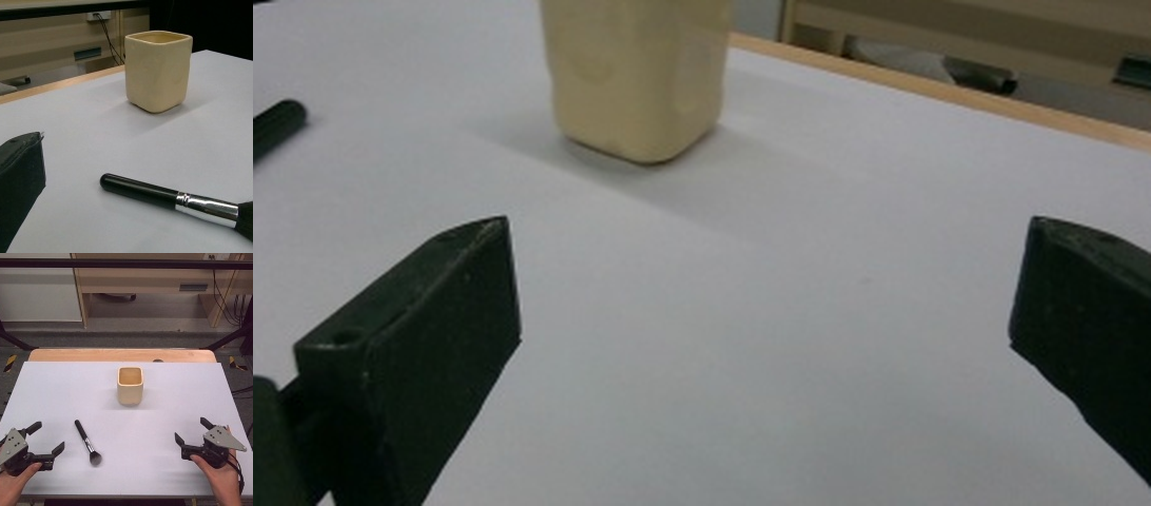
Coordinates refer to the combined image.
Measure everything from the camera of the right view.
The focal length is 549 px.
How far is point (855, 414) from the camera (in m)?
0.187
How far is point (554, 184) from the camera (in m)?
0.290
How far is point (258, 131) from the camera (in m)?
0.292
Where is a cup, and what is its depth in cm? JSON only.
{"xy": [634, 41], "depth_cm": 26.0}
